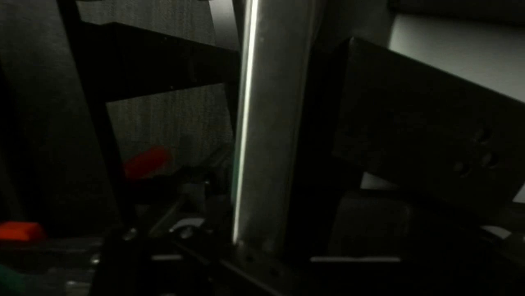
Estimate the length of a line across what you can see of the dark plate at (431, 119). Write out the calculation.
Real span ~ 4.5 cm
Edges: (409, 186), (452, 75)
Apparent span = sqrt((452 - 409)**2 + (186 - 75)**2) = 119 px
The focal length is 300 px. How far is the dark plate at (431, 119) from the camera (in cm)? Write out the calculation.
Depth = focal length * real span / apparent span = 300 * 4.5 / 119 = 11.3 cm
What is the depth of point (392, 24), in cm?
14.4
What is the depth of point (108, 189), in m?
0.167
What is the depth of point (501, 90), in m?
0.145
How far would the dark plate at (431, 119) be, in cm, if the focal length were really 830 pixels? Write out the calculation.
Depth = focal length * real span / apparent span = 830 * 4.5 / 119 = 31.4 cm
